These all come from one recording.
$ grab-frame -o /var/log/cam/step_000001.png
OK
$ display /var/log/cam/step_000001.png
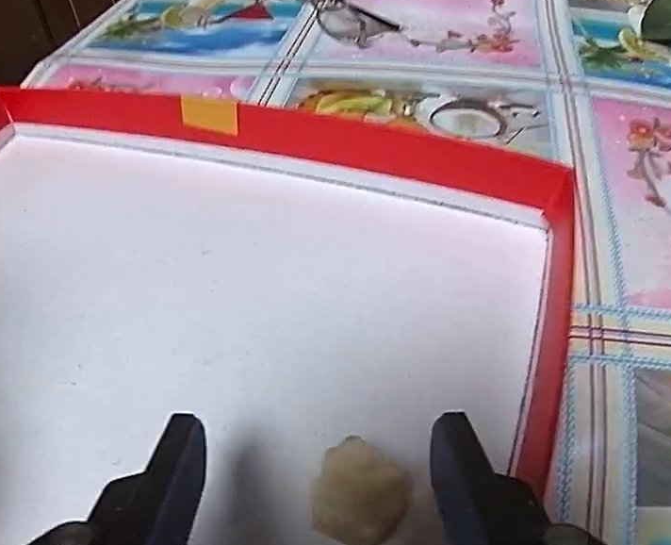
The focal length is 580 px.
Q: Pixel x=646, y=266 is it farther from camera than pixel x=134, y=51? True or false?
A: false
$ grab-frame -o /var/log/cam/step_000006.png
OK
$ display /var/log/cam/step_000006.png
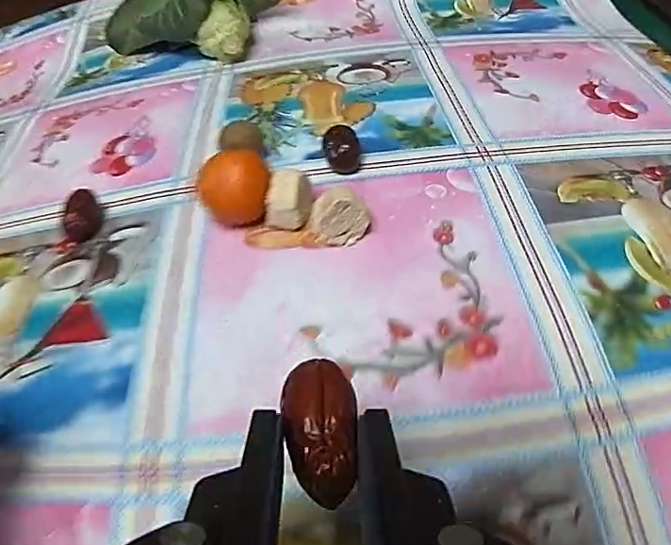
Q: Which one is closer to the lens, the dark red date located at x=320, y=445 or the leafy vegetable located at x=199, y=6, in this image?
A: the dark red date
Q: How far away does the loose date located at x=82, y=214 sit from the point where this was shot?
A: 9.5 inches
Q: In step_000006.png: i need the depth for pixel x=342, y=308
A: 8.0 inches
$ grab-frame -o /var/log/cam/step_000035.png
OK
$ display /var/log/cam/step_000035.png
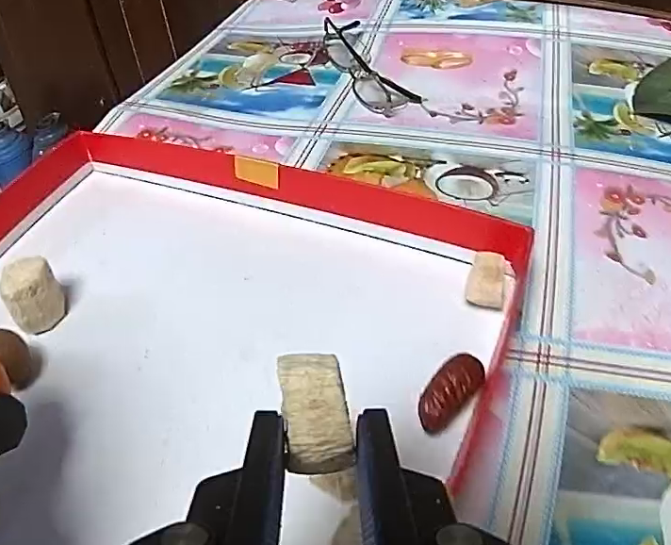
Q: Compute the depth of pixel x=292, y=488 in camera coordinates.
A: 6.8 inches
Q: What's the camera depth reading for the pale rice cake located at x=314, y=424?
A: 4.4 inches
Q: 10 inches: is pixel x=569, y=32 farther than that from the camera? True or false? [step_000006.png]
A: true
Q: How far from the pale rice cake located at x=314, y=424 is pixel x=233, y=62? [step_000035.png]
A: 14.3 inches
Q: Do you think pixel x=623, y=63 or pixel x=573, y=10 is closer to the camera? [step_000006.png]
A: pixel x=623, y=63
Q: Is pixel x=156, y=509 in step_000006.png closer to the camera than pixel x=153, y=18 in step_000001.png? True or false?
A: true
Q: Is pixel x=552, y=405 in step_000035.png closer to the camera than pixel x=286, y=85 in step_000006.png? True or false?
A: true
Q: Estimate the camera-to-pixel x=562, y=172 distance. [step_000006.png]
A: 9.7 inches
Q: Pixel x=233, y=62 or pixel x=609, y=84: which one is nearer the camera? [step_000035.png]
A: pixel x=609, y=84
